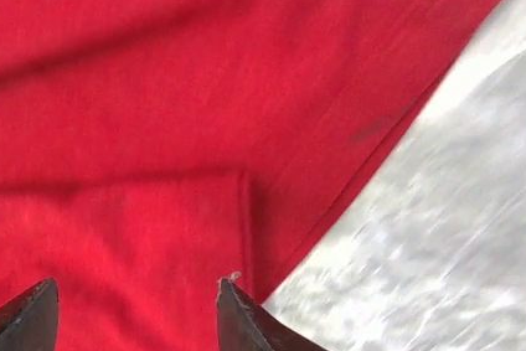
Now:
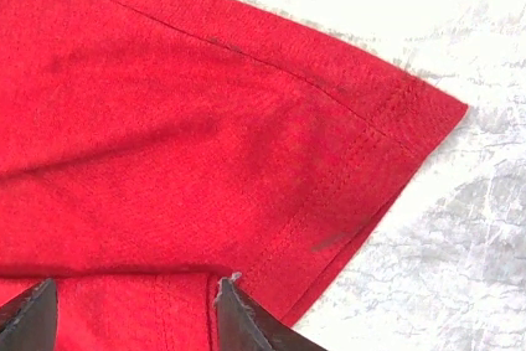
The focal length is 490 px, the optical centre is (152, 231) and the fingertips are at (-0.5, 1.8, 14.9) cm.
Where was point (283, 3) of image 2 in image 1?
out of view
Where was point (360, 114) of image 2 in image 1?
out of view
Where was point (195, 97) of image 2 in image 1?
out of view
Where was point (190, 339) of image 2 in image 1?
[218, 250]
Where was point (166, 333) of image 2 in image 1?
[191, 244]
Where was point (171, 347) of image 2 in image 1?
[197, 261]
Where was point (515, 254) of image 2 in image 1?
out of view
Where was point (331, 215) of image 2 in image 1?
[375, 97]
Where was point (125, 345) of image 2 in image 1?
[145, 263]
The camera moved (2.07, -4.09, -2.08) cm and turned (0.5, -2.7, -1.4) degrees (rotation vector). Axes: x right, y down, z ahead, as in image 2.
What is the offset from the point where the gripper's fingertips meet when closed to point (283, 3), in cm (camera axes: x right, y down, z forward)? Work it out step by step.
Same point in image 1: out of view, so can't triangulate
Estimated depth ≈ 18.6 cm
Right of the camera = (x − centre x) × depth / focal length = (283 − 152) × 18.6 / 490 = 5.0 cm
Down from the camera = (y − centre y) × depth / focal length = (3 − 231) × 18.6 / 490 = -8.7 cm
From the fingertips = (right, down, depth) − fingertips = (5.0, -8.7, 18.6) − (-0.5, 1.8, 14.9) = (5.5, -10.5, 3.7) cm
If I closed now, would that point be between the fingertips? no
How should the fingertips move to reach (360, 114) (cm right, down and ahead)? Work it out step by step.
Same point in image 1: out of view, so can't triangulate
Estimated depth ≈ 18.9 cm
Right of the camera = (x − centre x) × depth / focal length = (360 − 152) × 18.9 / 490 = 8.0 cm
Down from the camera = (y − centre y) × depth / focal length = (114 − 231) × 18.9 / 490 = -4.5 cm
From the fingertips = (right, down, depth) − fingertips = (8.0, -4.5, 18.9) − (-0.5, 1.8, 14.9) = (8.5, -6.3, 4.0) cm
If I closed now, would that point be between the fingertips? no
